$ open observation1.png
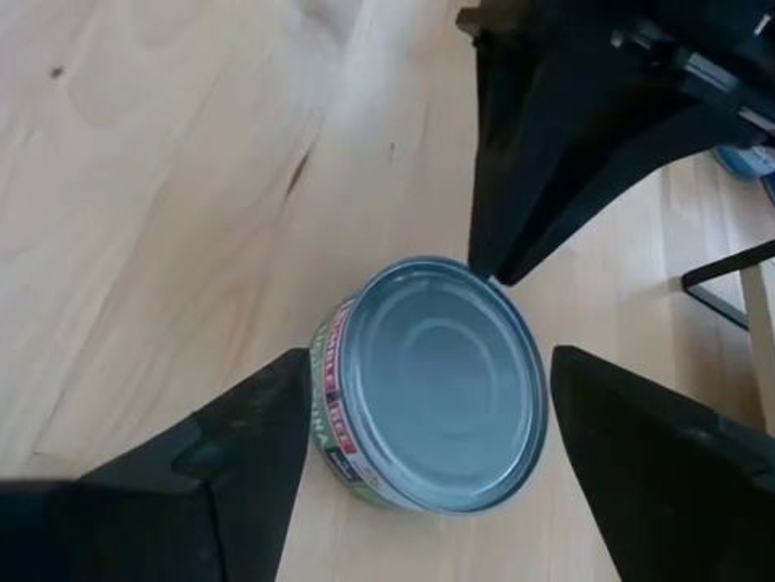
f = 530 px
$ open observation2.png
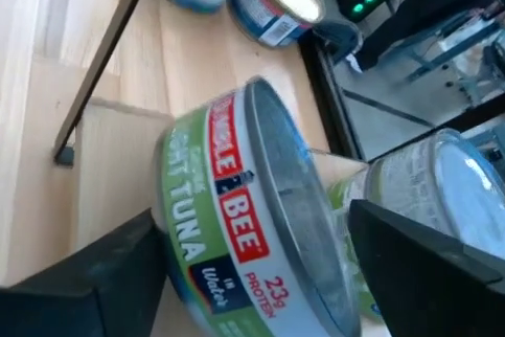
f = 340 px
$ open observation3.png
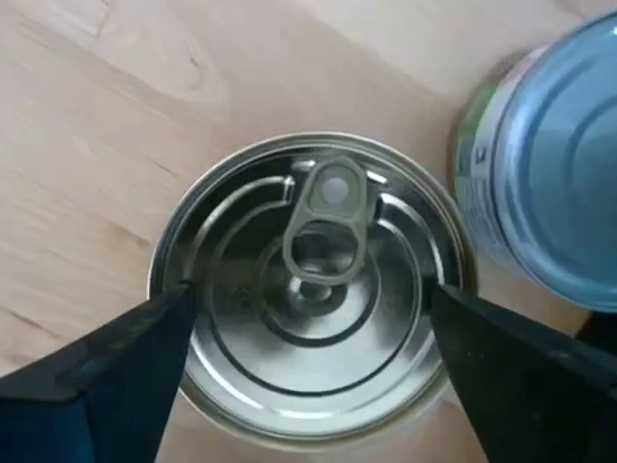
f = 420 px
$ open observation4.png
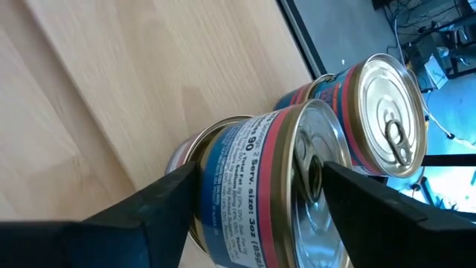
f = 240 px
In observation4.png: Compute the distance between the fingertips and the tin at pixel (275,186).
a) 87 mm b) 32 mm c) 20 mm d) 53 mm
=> b
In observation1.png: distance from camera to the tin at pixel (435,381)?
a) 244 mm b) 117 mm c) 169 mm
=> c
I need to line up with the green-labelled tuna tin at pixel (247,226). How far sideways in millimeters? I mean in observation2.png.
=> 5 mm left
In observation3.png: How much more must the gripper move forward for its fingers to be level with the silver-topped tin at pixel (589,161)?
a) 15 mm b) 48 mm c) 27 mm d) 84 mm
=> c
